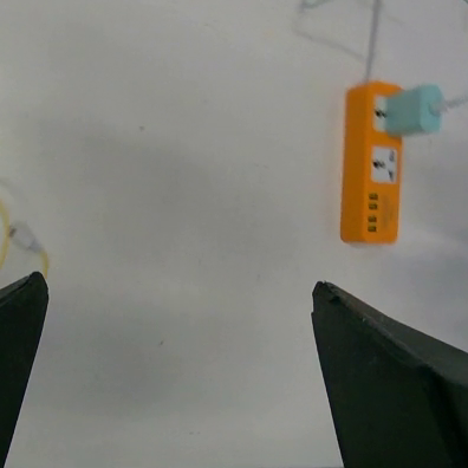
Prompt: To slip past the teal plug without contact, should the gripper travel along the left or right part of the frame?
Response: left

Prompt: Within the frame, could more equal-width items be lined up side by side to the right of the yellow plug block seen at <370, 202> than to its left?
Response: no

